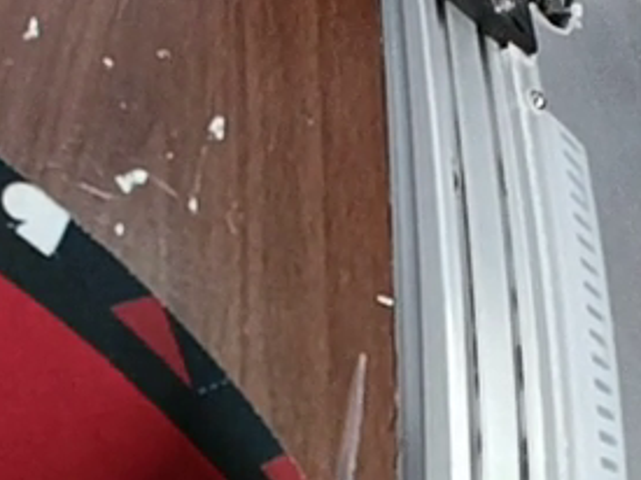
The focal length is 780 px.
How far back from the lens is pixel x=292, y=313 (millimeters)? Approx. 193 millimeters
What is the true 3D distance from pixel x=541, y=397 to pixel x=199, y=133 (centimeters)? Approx. 15.8 centimeters
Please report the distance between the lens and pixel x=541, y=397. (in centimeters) Approx. 27.1 centimeters
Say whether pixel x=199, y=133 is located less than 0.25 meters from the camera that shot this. Yes
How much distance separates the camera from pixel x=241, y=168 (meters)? Approx. 0.196 meters
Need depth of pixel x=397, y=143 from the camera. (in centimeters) Approx. 25.5 centimeters
